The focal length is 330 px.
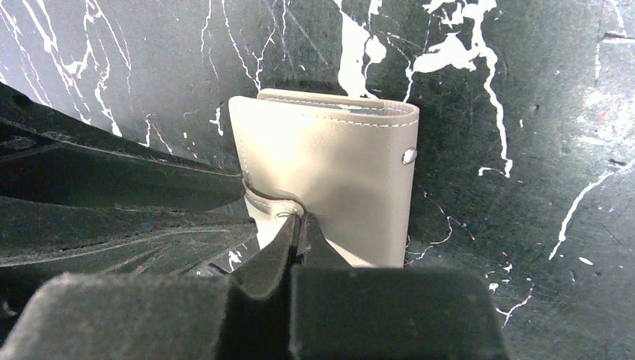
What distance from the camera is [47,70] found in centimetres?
22.2

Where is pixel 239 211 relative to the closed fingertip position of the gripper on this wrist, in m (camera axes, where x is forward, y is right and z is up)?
(0.051, -0.040, 0.000)

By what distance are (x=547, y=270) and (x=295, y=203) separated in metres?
0.105

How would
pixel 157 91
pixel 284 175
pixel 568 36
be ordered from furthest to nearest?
pixel 157 91 → pixel 284 175 → pixel 568 36

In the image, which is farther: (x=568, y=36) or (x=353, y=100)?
(x=353, y=100)

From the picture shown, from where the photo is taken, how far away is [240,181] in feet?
0.494

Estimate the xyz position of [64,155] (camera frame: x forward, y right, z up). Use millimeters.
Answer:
(100, -79, 9)

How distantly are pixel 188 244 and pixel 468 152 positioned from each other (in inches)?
4.21

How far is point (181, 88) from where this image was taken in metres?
0.169

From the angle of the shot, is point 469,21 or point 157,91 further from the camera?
point 157,91

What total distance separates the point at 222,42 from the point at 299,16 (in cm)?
4.1

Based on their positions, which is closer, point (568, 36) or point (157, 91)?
point (568, 36)

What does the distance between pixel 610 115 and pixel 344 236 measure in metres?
0.099

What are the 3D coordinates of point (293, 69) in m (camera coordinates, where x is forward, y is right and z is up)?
(0.133, -0.010, 0.047)

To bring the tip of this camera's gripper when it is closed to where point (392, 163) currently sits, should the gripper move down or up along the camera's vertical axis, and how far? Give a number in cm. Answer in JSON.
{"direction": "up", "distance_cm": 2.5}

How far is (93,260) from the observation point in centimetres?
9.8

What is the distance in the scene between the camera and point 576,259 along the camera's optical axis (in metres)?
0.118

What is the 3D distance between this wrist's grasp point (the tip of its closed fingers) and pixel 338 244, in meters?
0.020

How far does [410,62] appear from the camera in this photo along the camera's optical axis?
110 millimetres

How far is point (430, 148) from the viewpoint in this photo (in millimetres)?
123

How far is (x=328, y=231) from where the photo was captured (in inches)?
5.81

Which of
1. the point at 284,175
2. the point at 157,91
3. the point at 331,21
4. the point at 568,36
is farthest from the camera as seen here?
the point at 157,91

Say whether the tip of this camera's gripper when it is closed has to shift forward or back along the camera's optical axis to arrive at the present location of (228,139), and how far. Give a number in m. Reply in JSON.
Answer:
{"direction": "forward", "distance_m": 0.023}

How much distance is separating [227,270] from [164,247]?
0.484ft

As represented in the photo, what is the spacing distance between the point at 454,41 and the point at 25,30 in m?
0.263

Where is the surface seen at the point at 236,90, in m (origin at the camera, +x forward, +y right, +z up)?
(0.152, -0.038, 0.044)

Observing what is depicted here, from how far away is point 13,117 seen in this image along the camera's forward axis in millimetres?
92
